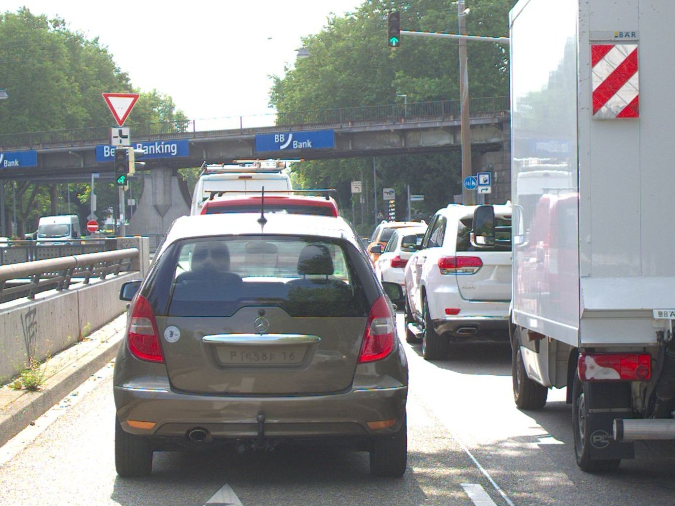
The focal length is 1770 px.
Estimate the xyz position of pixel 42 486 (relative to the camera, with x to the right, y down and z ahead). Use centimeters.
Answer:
(-172, 135, 1030)

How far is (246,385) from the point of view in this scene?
10200 millimetres

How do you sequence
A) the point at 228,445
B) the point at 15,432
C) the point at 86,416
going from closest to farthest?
1. the point at 228,445
2. the point at 15,432
3. the point at 86,416

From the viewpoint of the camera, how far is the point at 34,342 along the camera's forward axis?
16346 millimetres

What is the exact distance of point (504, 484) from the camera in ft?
34.7

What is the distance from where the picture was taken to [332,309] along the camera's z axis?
1023 centimetres

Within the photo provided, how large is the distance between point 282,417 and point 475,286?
9.48 m

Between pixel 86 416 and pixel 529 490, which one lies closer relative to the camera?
pixel 529 490

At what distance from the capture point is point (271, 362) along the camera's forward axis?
33.6 feet

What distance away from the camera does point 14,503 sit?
9687 mm

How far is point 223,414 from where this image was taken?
33.3ft

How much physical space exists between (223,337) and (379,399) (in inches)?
38.0

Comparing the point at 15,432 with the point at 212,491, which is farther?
the point at 15,432

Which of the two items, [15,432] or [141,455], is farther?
[15,432]

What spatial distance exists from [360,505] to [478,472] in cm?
148

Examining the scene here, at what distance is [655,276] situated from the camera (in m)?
9.72

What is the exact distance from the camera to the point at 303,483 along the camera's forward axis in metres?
10.5

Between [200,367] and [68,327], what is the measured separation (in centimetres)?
878

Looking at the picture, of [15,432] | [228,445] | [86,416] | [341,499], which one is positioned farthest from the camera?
[86,416]

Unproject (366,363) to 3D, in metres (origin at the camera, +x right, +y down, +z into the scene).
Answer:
(0.17, 0.63, 10.23)

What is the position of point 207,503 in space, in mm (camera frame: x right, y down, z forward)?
(-723, 1381, 9831)

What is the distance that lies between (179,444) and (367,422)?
113 cm

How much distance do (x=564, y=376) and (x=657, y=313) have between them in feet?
12.6
